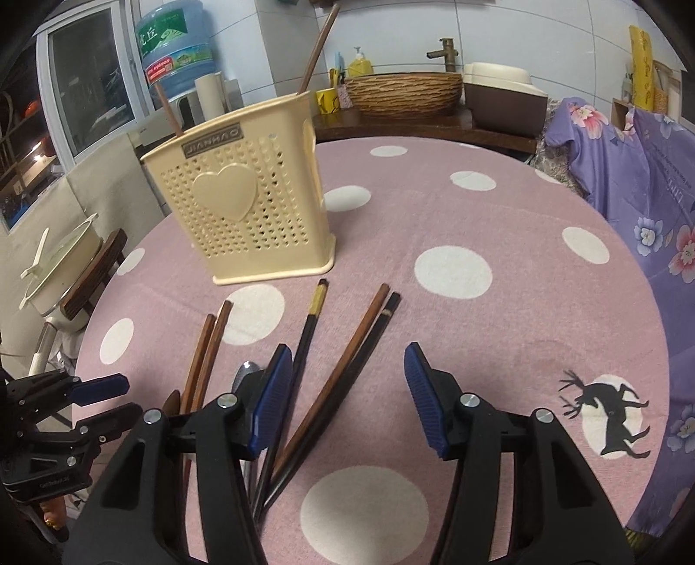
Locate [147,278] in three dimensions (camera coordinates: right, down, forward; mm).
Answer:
(-288, -3, 305)

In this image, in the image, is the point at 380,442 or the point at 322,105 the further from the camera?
the point at 322,105

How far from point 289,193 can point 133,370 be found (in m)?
0.235

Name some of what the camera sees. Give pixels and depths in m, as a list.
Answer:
- woven basin (403, 93): 0.586 m
- round table (521, 326): 0.173 m

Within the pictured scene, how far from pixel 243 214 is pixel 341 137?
64.0 cm

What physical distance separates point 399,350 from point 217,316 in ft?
0.552

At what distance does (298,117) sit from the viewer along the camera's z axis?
15.4 cm

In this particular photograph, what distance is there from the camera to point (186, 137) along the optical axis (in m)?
0.147

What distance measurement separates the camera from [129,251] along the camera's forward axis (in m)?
0.786

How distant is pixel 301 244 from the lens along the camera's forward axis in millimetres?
228

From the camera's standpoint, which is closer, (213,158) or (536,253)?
(213,158)

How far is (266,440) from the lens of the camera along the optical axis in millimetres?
77

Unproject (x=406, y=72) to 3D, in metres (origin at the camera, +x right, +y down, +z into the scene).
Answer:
(0.226, -0.803, 0.781)

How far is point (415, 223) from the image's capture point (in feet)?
0.933

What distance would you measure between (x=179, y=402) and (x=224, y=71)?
1080 mm

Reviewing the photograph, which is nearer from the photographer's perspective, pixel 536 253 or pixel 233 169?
pixel 233 169

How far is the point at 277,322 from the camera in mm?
216

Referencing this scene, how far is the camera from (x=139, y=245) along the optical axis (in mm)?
392
